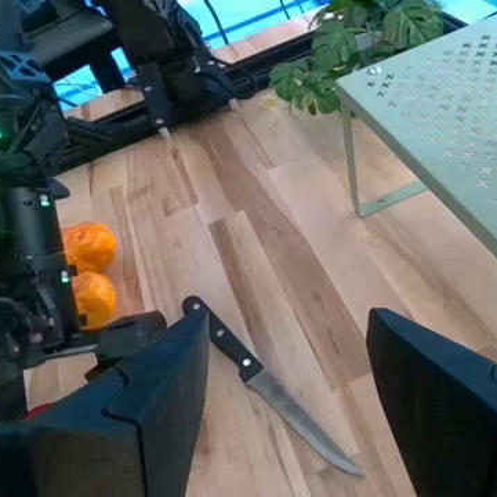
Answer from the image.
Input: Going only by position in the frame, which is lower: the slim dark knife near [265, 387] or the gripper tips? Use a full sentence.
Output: In the frame, the slim dark knife near [265, 387] appears lower than the gripper tips.
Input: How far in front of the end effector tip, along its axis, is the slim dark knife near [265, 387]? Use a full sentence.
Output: The approach-axis offset between the TCP and the slim dark knife near [265, 387] is 7.9 in.
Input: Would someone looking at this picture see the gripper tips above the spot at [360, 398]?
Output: Yes.
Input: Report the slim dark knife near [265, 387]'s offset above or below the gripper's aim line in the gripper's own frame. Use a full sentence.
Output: In the gripper frame, the vertical correction needed to align with the slim dark knife near [265, 387] is 6.8 in down.
